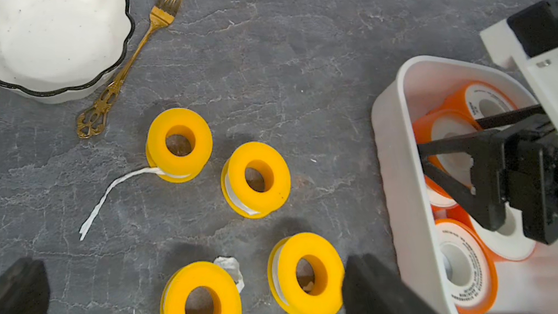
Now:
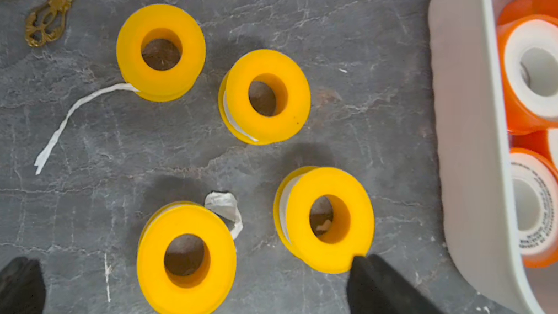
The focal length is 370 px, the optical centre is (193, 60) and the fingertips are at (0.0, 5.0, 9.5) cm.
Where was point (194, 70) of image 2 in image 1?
[203, 157]
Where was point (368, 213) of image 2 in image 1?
[340, 268]
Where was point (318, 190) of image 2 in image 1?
[302, 251]
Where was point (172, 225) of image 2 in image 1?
[190, 279]
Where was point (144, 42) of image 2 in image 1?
[167, 135]
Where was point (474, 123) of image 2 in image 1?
[408, 196]
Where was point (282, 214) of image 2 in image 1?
[275, 272]
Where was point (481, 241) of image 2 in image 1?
[426, 290]
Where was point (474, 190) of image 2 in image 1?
[416, 249]
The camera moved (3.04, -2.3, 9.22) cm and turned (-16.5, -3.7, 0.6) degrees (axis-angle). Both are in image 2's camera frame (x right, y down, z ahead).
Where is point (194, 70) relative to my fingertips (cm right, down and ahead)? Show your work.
Same point in image 1: (203, 157)
Lens distortion: small
Without the rotation = (203, 157) rotated by (16.5, 3.7, -0.6) degrees = (227, 48)
Shift in x = 227 - 194 = 33 px
Pixels from centre = 227 - 193 = 34 px
Depth = (focal length × move right - pixels from centre × move ahead) / shift = (370 × 3.04 - 34 × 9.22) / 33 = (1124.8 - 313.48) / 33 = 811.32 / 33 = 24.6 cm
Right of the camera = (x - centre x) × depth / focal length = (194 - 193) × 24.6 / 370 = 0.1 cm
Down from the camera = (y - centre y) × depth / focal length = (70 - 60) × 24.6 / 370 = 0.7 cm
From the fingertips = (right, down, depth) - fingertips = (0.1, 0.7, 24.6) - (0.0, 5.0, 9.5) = (0.1, -4.3, 15.1) cm
Would closing now pinch that exact spot? no
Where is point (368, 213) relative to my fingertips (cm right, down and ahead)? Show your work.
Same point in image 1: (340, 268)
Lens distortion: small, but non-square pixels can throw off triangulation
Depth ≈ 23.4 cm
Right of the camera ≈ 11.0 cm
Down from the camera ≈ 9.0 cm
From the fingertips = (right, down, depth) - fingertips = (11.0, 9.0, 23.4) - (0.0, 5.0, 9.5) = (11.0, 4.0, 13.9) cm
Would closing now pinch that exact spot? no
